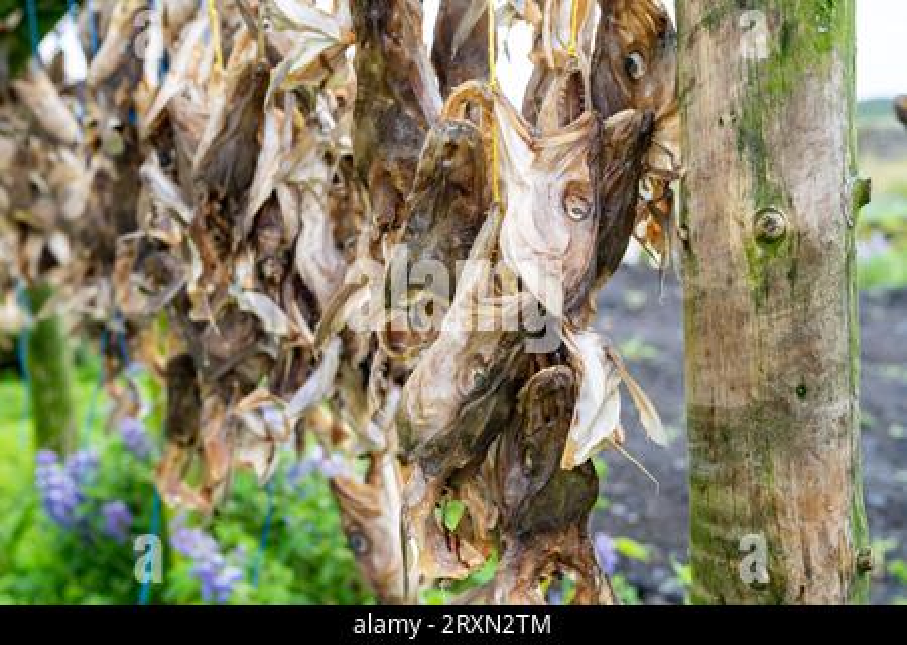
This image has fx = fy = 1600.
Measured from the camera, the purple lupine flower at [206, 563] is 2.585 m away.
